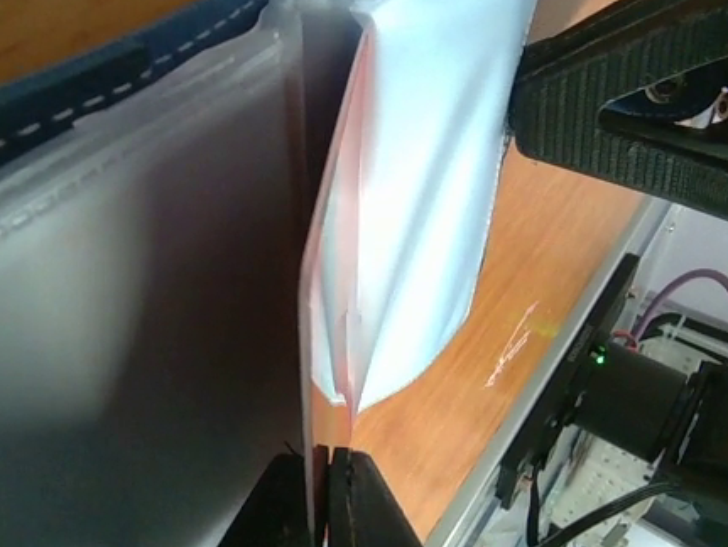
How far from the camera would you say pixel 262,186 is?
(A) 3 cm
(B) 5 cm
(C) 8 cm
C
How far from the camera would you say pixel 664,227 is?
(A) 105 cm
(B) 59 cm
B
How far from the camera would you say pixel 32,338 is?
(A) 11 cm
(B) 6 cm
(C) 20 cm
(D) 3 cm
B
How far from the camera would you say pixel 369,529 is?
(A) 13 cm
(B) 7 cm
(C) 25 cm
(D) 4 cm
B
